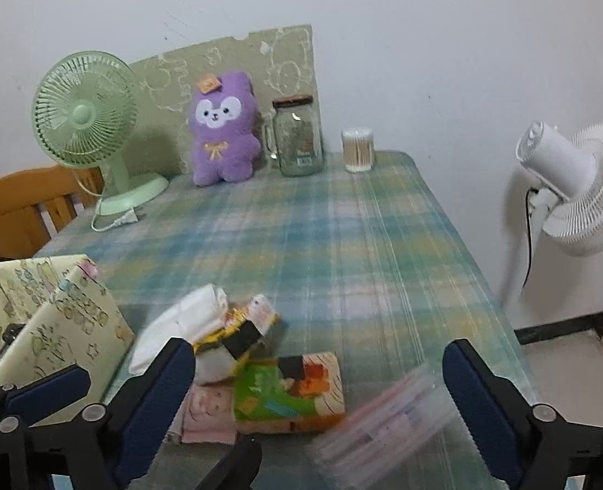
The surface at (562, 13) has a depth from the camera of 44 cm.
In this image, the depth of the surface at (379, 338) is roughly 26 cm.
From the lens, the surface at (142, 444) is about 7 cm away.
